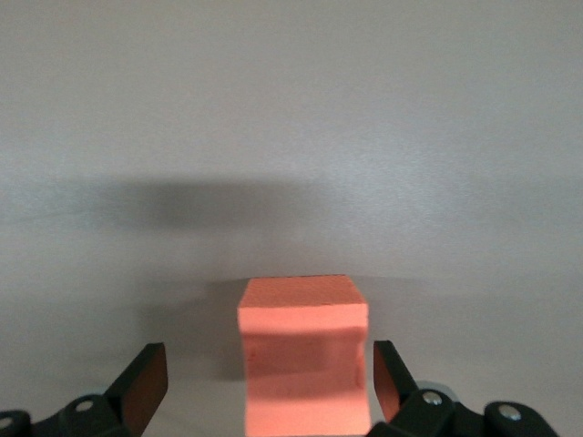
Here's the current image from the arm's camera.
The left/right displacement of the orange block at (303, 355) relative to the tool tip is 0.015 m to the right.
